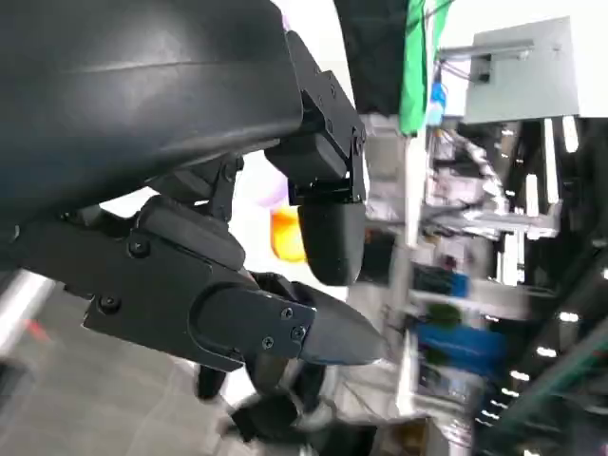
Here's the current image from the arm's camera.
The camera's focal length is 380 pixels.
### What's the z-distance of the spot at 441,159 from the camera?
Around 252.4 cm.

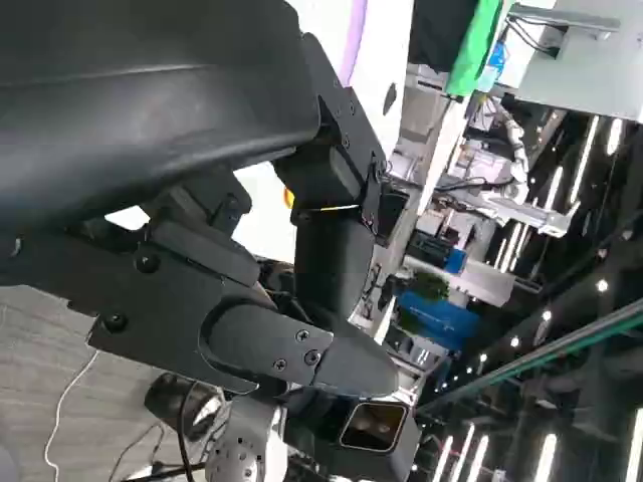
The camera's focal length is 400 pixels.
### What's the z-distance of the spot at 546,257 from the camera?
Around 454.8 cm.

